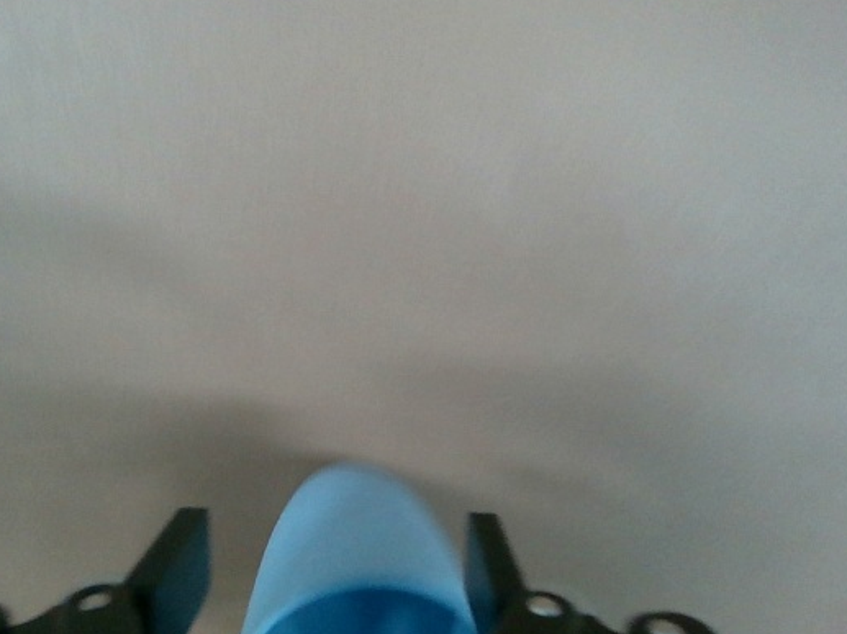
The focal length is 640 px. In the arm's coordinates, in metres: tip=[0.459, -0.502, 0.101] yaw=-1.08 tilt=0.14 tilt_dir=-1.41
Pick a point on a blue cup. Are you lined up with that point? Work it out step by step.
Blue cup: at (348, 605)
Where the gripper would land: (319, 440)
Error right in the image ≈ 0.007 m
Error up in the image ≈ -0.055 m
Image right, in the arm's axes = (cos(yaw), sin(yaw)) = (cos(-1.08), sin(-1.08)) = (0.471, -0.882)
Image up, in the arm's axes = (-sin(yaw), cos(yaw)) = (0.882, 0.471)
Move = error right * image right + error up * image up = 0.007 * (0.471, -0.882) + (-0.055) * (0.882, 0.471) = (-0.045, -0.032) m
Goal = tip + move = (0.459, -0.502) + (-0.045, -0.032) = (0.414, -0.534) m
Distance to move = sqrt((-0.045)^2 + (-0.032)^2) = 0.055 m
Lined up (within 0.02 m)? 0.055 >= 0.02, so no
